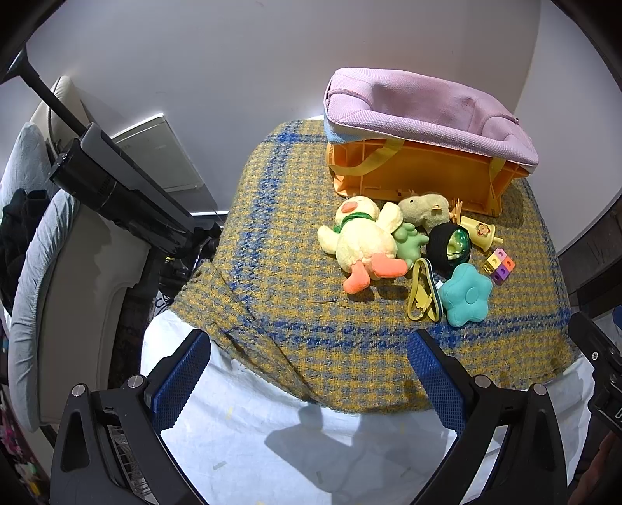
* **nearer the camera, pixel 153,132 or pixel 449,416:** pixel 449,416
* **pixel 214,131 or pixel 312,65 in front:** pixel 312,65
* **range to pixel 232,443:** 7.4 inches
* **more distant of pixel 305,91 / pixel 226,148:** pixel 226,148
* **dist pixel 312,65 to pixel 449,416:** 22.7 inches
